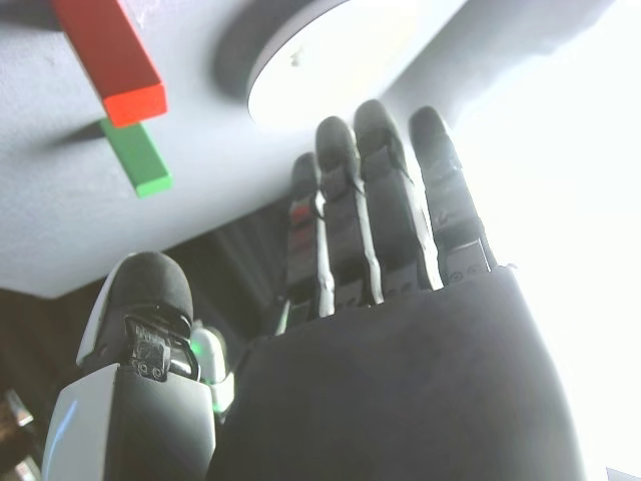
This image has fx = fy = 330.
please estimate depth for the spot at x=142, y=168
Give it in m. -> 0.246 m
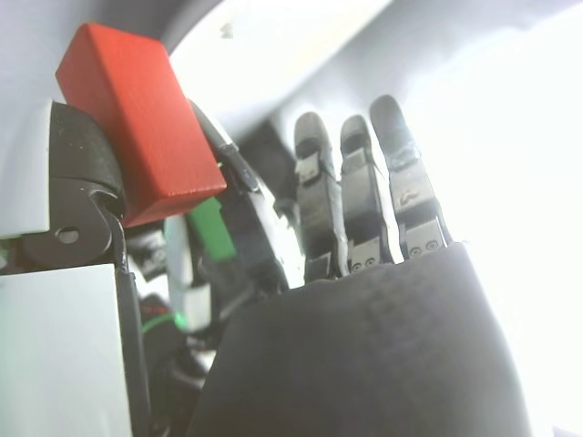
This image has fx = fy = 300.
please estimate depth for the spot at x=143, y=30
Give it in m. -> 0.158 m
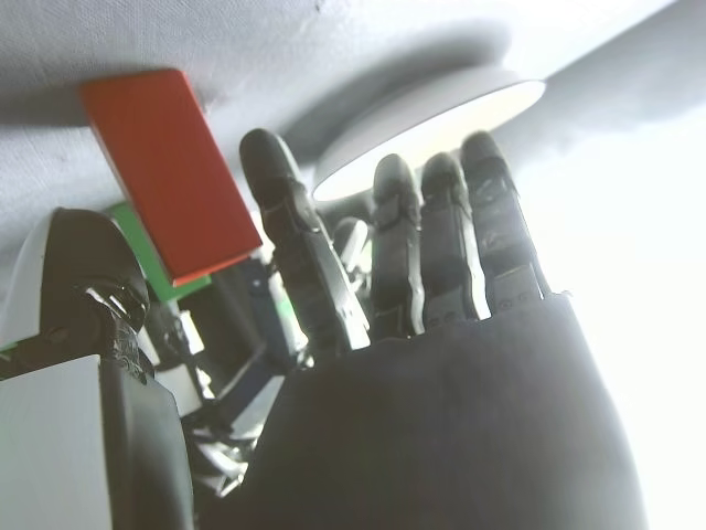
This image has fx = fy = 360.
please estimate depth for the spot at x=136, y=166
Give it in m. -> 0.097 m
